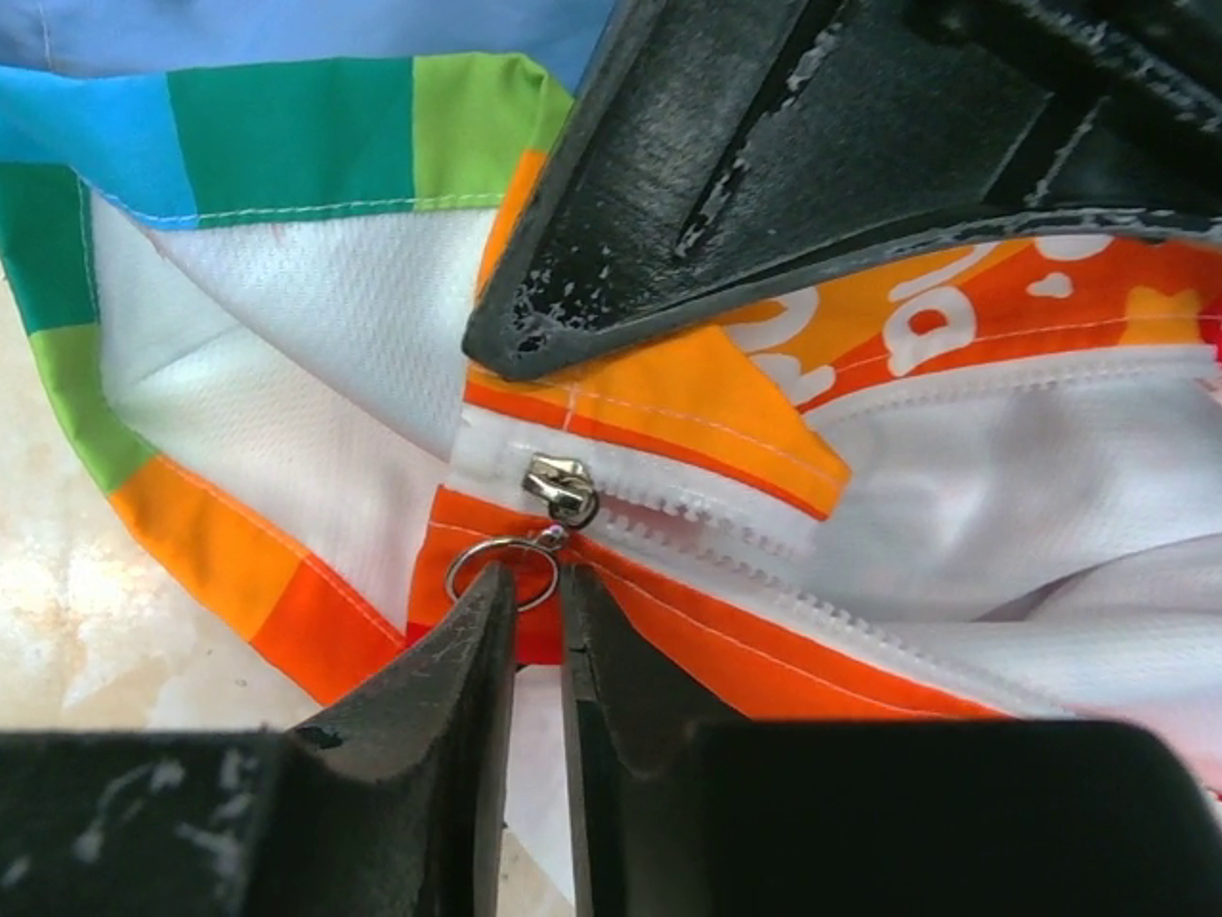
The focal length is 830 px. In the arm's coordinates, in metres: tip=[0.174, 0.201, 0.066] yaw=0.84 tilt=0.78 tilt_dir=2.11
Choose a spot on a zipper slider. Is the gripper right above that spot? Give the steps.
Zipper slider: pixel (562, 490)
Spot straight below the gripper: (538, 576)
Gap right in the picture ≈ 0.002 m
Gap up in the picture ≈ 0.017 m
Picture right, in the arm's axes = (cos(yaw), sin(yaw)) = (cos(0.84), sin(0.84)) = (0.667, 0.745)
Picture up, in the arm's axes = (-sin(yaw), cos(yaw)) = (-0.745, 0.667)
Move = gap right · picture right + gap up · picture up = 0.002 · (0.667, 0.745) + 0.017 · (-0.745, 0.667) = (-0.011, 0.013) m
Goal = tip + move = (0.174, 0.201) + (-0.011, 0.013) = (0.163, 0.214) m
Distance to move = √((-0.011)² + 0.013²) = 0.017 m
Lined up (within 0.02 m)? 0.017 < 0.02, so yes
